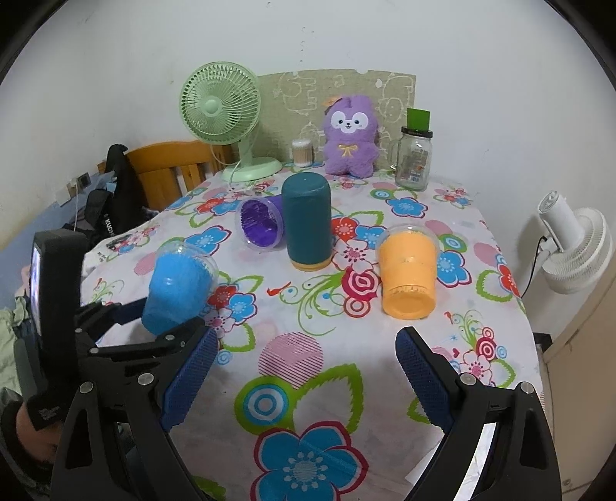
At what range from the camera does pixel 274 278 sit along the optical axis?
0.948ft

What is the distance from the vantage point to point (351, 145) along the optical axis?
50.4 centimetres

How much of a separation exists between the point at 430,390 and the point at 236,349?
185 mm

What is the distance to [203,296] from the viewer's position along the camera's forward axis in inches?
8.43

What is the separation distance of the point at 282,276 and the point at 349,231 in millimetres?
136

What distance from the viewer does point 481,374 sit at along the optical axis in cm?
16.5

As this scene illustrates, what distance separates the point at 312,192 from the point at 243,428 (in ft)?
0.747

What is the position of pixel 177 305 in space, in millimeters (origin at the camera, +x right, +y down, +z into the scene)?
(-114, 37, 186)

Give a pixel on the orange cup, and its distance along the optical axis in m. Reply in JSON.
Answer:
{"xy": [407, 269], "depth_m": 0.209}

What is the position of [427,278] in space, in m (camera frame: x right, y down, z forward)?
(0.113, 0.014, 0.202)

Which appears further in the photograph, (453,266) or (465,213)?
(465,213)

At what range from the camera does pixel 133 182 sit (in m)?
0.805

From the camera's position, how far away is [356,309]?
0.805ft

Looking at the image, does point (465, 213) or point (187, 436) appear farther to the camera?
point (465, 213)

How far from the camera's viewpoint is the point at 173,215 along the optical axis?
461 mm

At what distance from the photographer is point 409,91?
0.446 metres

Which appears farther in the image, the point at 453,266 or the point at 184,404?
the point at 453,266

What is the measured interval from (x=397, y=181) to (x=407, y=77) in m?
0.297
